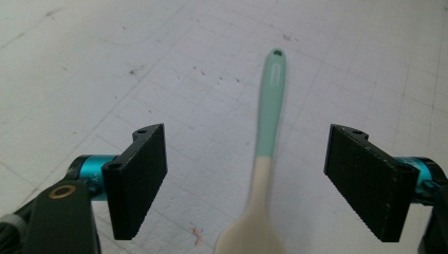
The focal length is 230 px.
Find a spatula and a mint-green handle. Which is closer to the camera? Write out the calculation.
Spatula: pixel (249, 237), depth ≈ 13.6 cm
Mint-green handle: pixel (273, 82), depth ≈ 18.9 cm
Compare the depths: 13.6 < 18.9
Closer: spatula
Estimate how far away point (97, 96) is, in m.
0.180
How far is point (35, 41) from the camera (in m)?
0.206
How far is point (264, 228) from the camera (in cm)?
13.9
